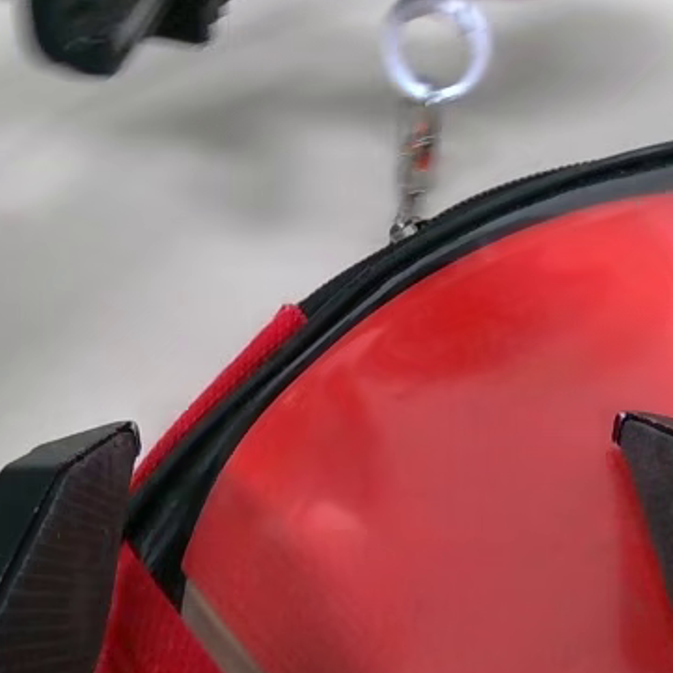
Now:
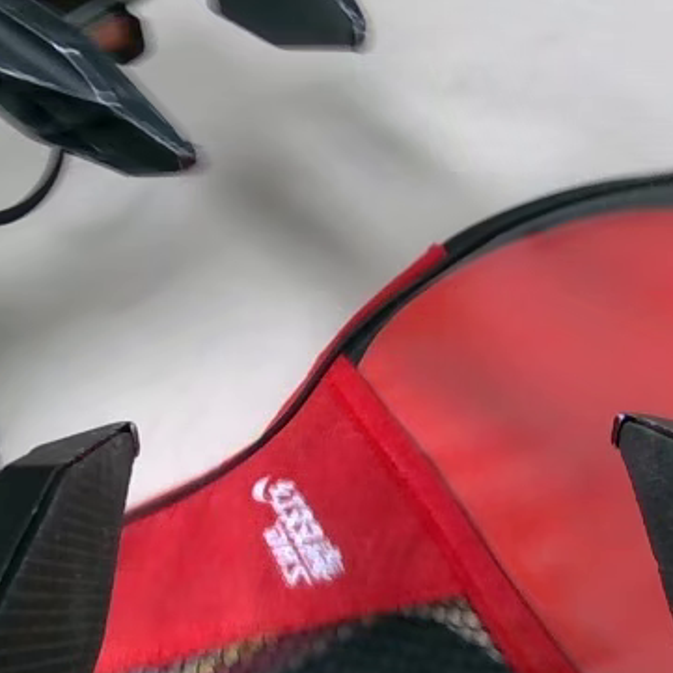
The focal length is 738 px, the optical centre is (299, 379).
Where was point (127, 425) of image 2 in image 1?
on the gripper
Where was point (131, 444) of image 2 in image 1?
on the gripper
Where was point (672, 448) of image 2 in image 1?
on the gripper
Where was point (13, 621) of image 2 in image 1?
on the gripper
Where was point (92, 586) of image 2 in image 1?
on the gripper
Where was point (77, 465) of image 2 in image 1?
on the gripper
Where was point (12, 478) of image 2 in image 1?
on the gripper
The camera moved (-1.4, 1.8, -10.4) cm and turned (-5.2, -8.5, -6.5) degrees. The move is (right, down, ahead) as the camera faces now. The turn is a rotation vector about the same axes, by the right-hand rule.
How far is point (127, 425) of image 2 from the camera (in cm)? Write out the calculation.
Match in image 1: it moves with the camera, so can't triangulate
Estimated depth ≈ 10.6 cm
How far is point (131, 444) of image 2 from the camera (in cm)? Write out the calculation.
Match in image 1: it moves with the camera, so can't triangulate
Estimated depth ≈ 10.6 cm
